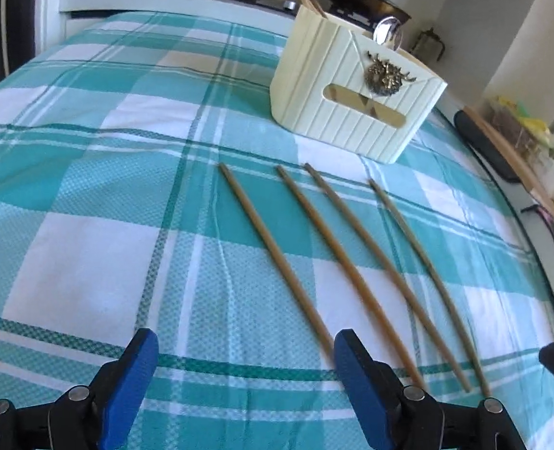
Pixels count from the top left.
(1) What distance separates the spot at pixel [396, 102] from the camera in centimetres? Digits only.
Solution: 27
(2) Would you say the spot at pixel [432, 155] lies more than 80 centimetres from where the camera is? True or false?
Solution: false
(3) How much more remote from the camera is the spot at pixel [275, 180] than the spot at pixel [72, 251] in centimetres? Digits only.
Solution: 10
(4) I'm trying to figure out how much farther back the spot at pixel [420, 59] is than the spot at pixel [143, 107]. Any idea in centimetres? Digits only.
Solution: 77
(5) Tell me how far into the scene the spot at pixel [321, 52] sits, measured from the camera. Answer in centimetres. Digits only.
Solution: 23
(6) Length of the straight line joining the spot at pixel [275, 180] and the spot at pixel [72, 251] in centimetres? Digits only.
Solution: 16
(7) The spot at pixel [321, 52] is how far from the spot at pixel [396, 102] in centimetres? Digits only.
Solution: 9
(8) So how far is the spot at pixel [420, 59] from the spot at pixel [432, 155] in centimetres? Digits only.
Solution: 92
